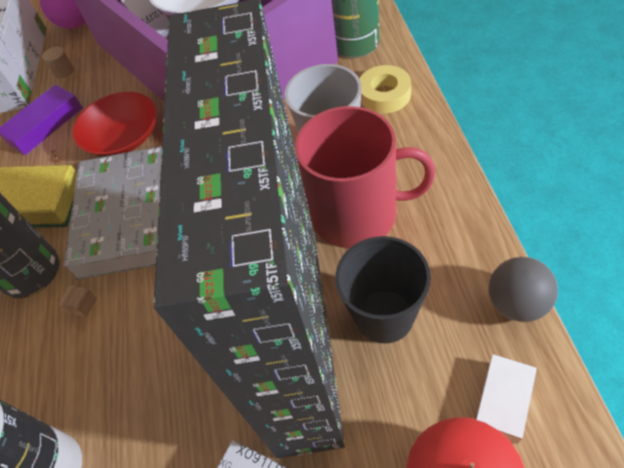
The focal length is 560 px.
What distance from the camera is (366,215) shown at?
519 mm

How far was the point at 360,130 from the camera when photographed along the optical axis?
54.2cm

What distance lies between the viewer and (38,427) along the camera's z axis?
1.412 feet

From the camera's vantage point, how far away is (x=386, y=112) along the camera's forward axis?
66.1 cm

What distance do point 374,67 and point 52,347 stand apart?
47.4 centimetres

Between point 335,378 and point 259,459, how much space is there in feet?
0.317

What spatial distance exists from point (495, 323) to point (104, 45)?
2.088ft

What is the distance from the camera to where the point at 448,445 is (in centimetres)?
37.8

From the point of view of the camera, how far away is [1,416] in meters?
0.386

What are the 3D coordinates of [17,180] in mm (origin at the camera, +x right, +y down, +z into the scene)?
(-332, -60, 633)

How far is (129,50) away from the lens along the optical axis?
0.696 meters

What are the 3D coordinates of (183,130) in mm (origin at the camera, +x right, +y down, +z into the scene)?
(-65, -53, 284)

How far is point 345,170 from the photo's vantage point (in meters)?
0.595

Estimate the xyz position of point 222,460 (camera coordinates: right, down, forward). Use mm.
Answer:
(-69, 177, 436)

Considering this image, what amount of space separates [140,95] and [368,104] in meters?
0.281

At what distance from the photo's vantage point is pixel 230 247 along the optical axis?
24.0 centimetres

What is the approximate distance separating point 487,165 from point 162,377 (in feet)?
4.000

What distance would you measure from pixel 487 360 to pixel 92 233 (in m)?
0.409
